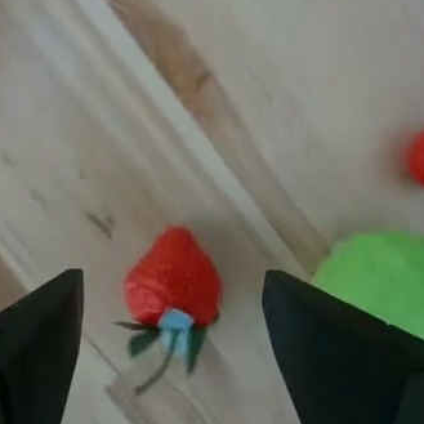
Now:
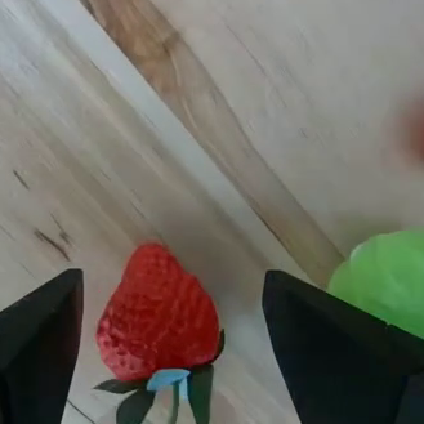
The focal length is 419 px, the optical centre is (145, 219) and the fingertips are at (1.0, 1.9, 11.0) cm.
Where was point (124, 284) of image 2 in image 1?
[152, 251]
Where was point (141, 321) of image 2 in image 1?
[161, 277]
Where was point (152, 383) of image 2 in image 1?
[162, 322]
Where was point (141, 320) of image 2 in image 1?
[161, 276]
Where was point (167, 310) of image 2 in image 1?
[182, 273]
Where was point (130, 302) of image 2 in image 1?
[155, 264]
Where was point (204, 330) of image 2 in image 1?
[208, 291]
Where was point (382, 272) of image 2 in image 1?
[358, 264]
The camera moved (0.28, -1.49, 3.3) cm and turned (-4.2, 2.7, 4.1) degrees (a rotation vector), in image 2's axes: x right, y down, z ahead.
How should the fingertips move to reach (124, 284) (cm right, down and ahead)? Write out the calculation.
Same point in image 1: (152, 251)
Lens distortion: small
Corrected for the turn = (152, 251) rotated by (4.2, -2.7, -4.1) degrees = (133, 220)
Parallax in y = 220 - 284 = -64 px
Pixels from centre = 220 - 219 = 1 px
Depth = (focal length * move down - pixels from centre * move ahead) / parallax = (419 * (-1.49) - 1 * 3.3) / (-64) = (-624.31 - 3.3) / (-64) = -627.61 / (-64) = 9.8 cm
Right of the camera = (x - centre x) * depth / focal length = (124 - 145) * 9.8 / 419 = -0.5 cm
Down from the camera = (y - centre y) * depth / focal length = (284 - 219) * 9.8 / 419 = 1.5 cm
From the fingertips = (right, down, depth) - fingertips = (-0.5, 1.5, 9.8) - (1.0, 1.9, 11.0) = (-1.5, -0.4, -1.2) cm
Would closing now pinch that exact spot? yes
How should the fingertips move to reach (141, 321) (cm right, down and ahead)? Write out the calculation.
Same point in image 1: (161, 277)
Lens distortion: small
Corrected for the turn = (161, 277) rotated by (4.2, -2.7, -4.1) degrees = (144, 245)
Parallax in y = 245 - 321 = -76 px
Pixels from centre = 245 - 219 = 26 px
Depth = (focal length * move down - pixels from centre * move ahead) / parallax = (419 * (-1.49) - 26 * 3.3) / (-76) = (-624.31 - 85.8) / (-76) = -710.11 / (-76) = 9.3 cm
Right of the camera = (x - centre x) * depth / focal length = (141 - 145) * 9.3 / 419 = -0.1 cm
Down from the camera = (y - centre y) * depth / focal length = (321 - 219) * 9.3 / 419 = 2.3 cm
From the fingertips = (right, down, depth) - fingertips = (-0.1, 2.3, 9.3) - (1.0, 1.9, 11.0) = (-1.1, 0.4, -1.7) cm
Would closing now pinch that exact spot? yes
